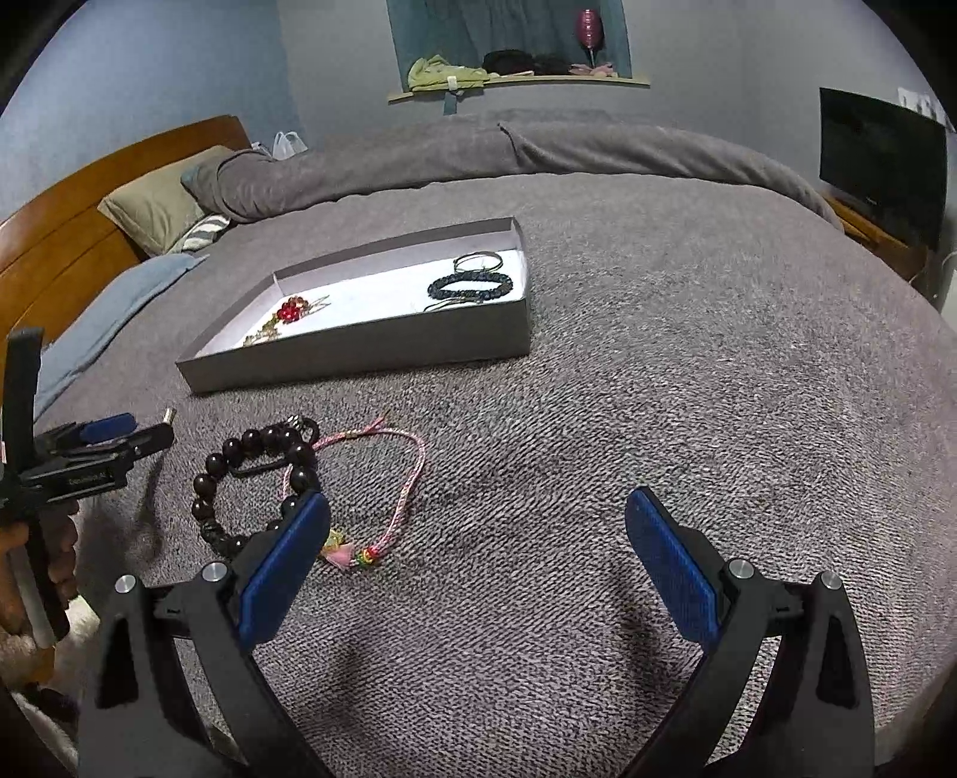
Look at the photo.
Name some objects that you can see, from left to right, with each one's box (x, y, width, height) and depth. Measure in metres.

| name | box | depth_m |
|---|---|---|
| gray shallow box | [177, 218, 354, 175] | 0.203 |
| gray blanket | [184, 117, 656, 110] | 0.883 |
| black beaded bracelet | [191, 417, 130, 143] | 0.175 |
| red beaded jewelry | [243, 295, 87, 52] | 0.338 |
| white plastic bag | [272, 132, 35, 28] | 1.618 |
| pink braided cord bracelet | [282, 414, 144, 156] | 0.143 |
| black beaded bracelet | [427, 270, 86, 33] | 0.292 |

